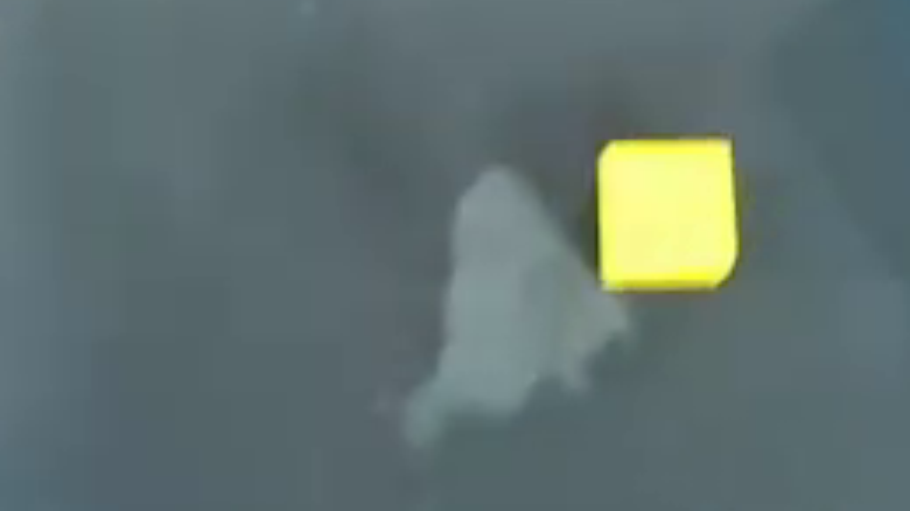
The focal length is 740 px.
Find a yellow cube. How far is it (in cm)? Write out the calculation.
Position in the image: (663, 190)
Endpoints: (668, 141), (668, 288)
Size in pixels = 288 - 141 = 147 px
True size: about 3.5 cm
Depth = focal length * true size / size in pixels = 740 * 3.5 / 147 = 17.6 cm
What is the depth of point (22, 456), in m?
0.209
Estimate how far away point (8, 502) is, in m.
0.207
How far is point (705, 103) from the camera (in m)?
0.203
